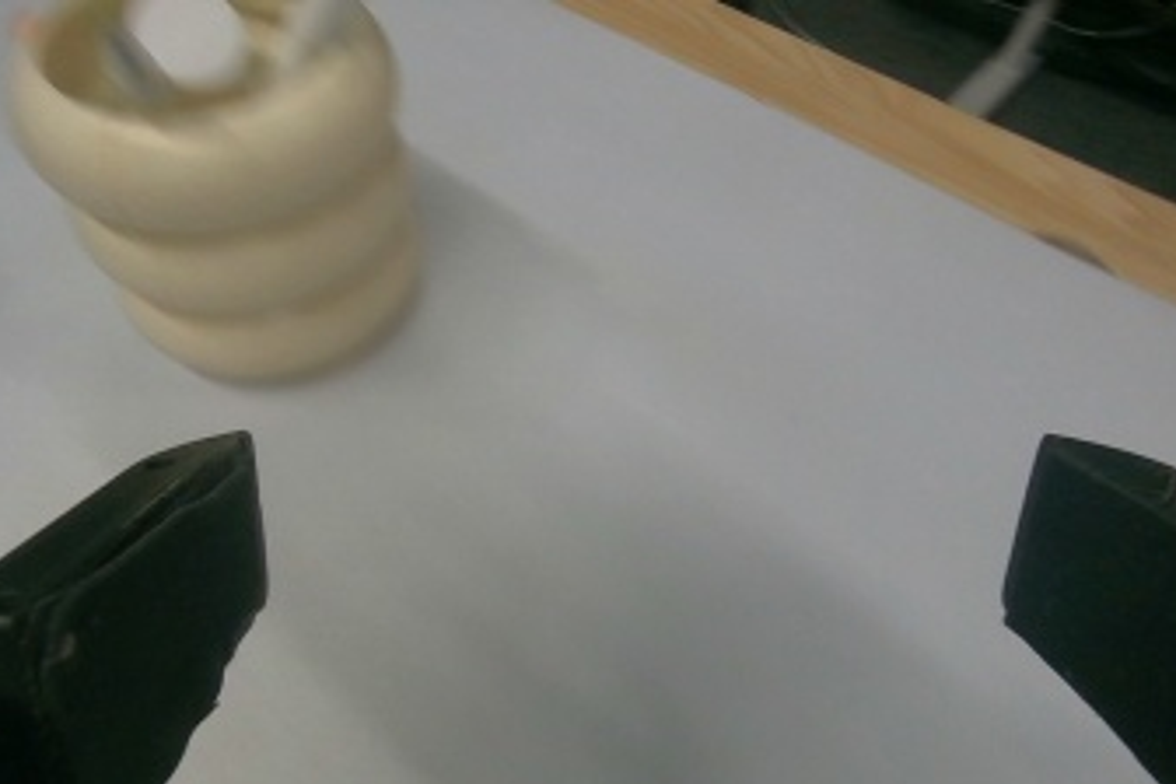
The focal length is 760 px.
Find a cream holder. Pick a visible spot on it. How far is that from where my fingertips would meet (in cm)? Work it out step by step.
Where the fingertips would meet: at (616, 462), depth ≈ 11.2 cm
Cream holder: at (229, 183), depth ≈ 18.6 cm
Ahead = object depth − fingertip depth = 18.6 − 11.2 = 7.4 cm
Right of the fingertips ≈ -8.9 cm
Down from the fingertips ≈ -6.4 cm
Total distance = √(ahead² + right² + down²) = √(7.4² + (-8.9)² + (-6.4)²) = 13.2 cm
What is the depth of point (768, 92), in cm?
39.4
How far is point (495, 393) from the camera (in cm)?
26.1
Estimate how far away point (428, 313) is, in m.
0.278
